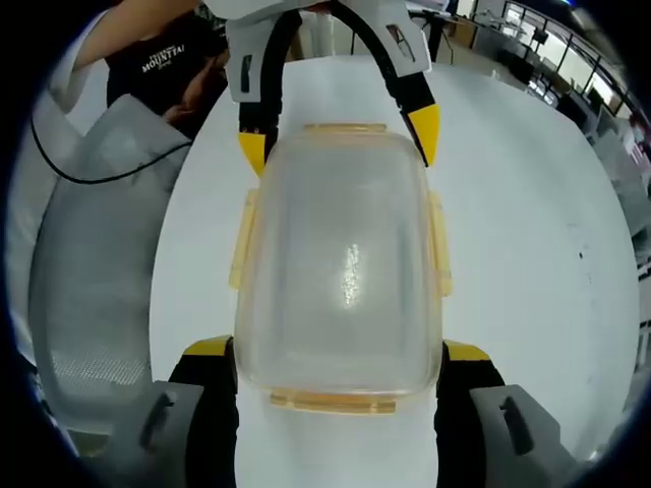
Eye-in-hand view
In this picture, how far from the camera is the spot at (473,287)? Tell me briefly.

16.5 cm, roughly.

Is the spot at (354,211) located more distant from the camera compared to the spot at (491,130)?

Nope

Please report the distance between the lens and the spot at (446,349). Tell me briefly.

Its depth is about 8.3 cm.

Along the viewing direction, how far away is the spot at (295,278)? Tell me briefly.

It's about 11.6 cm away.

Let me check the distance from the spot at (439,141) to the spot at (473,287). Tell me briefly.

18.2 cm or so.

